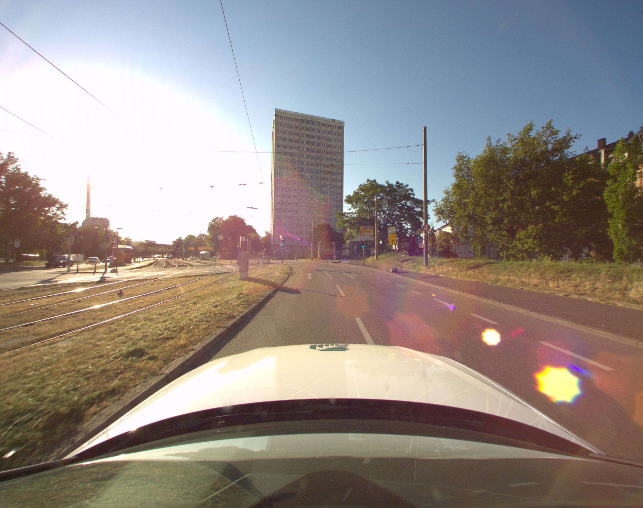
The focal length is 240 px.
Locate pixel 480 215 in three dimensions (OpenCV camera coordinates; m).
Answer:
(15.35, -3.58, 23.85)

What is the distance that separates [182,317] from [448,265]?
16.5m

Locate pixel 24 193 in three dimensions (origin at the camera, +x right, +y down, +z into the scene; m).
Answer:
(-48.76, -9.40, 38.90)

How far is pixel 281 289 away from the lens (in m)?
10.6

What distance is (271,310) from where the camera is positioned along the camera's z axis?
6568 mm

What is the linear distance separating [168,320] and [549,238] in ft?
73.1

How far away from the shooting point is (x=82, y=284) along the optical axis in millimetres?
12274

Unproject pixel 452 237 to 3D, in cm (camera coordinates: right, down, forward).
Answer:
(1334, -158, 2543)

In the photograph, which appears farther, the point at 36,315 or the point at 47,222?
the point at 47,222

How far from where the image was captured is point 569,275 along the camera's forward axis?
9.07 metres

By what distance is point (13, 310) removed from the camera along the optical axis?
6.47 meters

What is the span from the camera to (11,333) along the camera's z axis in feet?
15.5

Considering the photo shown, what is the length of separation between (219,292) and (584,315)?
34.4 ft

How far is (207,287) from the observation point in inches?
432

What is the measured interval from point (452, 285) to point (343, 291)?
4.81 metres

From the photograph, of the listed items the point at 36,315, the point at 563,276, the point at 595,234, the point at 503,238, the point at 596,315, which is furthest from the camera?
the point at 503,238

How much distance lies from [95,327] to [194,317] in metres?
1.94

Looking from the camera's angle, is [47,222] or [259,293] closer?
[259,293]

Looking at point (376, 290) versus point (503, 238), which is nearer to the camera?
point (376, 290)

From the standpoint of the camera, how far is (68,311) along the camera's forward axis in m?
6.48

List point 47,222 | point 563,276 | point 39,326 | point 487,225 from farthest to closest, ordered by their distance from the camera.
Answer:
1. point 47,222
2. point 487,225
3. point 563,276
4. point 39,326

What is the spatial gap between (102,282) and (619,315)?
20.5 meters

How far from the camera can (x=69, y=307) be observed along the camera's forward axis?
22.6 feet
